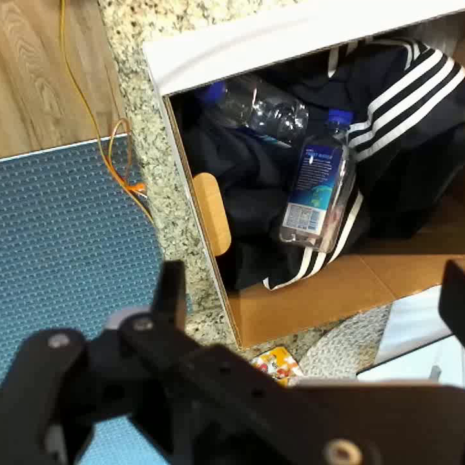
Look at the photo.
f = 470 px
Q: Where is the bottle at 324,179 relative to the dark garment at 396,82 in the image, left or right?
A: left
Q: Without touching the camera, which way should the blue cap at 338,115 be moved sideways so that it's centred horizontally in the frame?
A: left
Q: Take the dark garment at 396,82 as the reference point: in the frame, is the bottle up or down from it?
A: down
